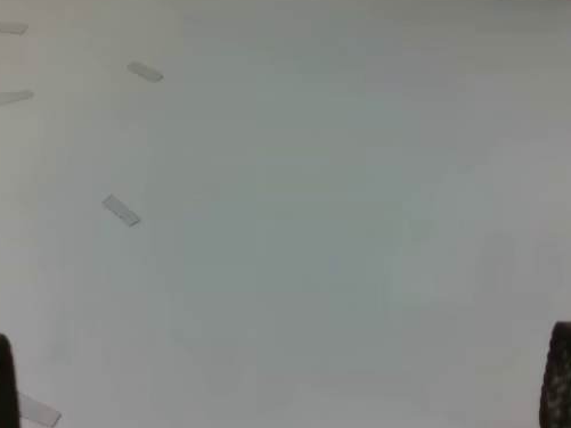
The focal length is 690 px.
> What's the distance to the spot at pixel (424, 372) from the camera position in millimeters? Number only.
399
> What's the distance to the spot at pixel (430, 41) from the camera position in millimeters? Number only.
628
> What's the distance to the spot at pixel (323, 115) from the camera position in millimeters? Number only.
549
> What's the distance to the spot at pixel (261, 401) from the camera position in millimeters? Number only.
378
> What's the distance to the spot at pixel (416, 408) from the camera position in millimeters? Number only.
383
